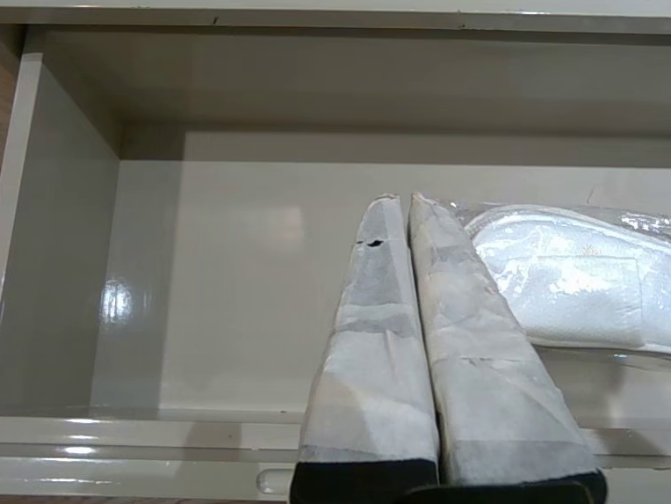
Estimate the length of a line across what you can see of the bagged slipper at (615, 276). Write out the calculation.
True size ≈ 11.0 cm
Endpoints: (608, 348), (621, 226)
Apparent size = √((621 − 608)² + (348 − 226)²) = 123 px
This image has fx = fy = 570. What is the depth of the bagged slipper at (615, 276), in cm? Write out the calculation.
Depth = focal length × true size ÷ apparent size = 570 × 11.0 ÷ 123 = 51.0 cm
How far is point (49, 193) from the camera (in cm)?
42.7
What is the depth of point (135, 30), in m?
0.397
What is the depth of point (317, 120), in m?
0.553
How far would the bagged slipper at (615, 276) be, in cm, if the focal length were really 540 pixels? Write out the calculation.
Depth = focal length × true size ÷ apparent size = 540 × 11.0 ÷ 123 = 48.3 cm
